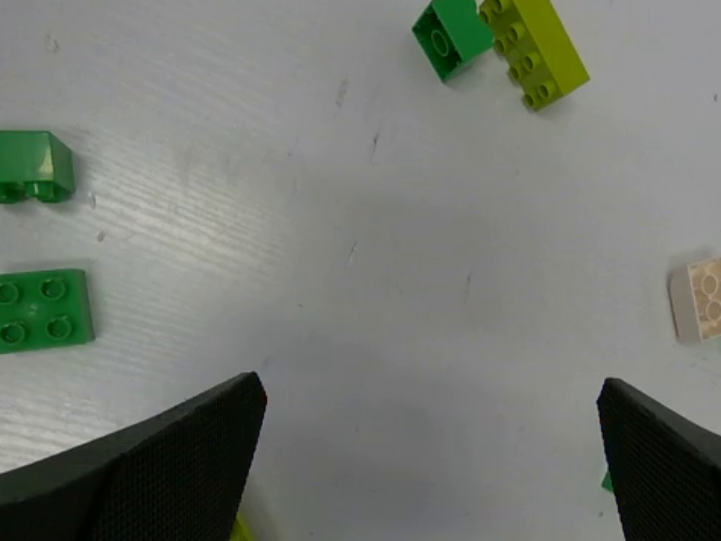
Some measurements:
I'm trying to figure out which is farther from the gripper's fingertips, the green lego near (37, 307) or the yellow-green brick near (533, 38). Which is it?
yellow-green brick
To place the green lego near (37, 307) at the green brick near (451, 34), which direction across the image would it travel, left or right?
right
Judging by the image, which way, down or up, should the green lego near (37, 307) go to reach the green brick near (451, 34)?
up
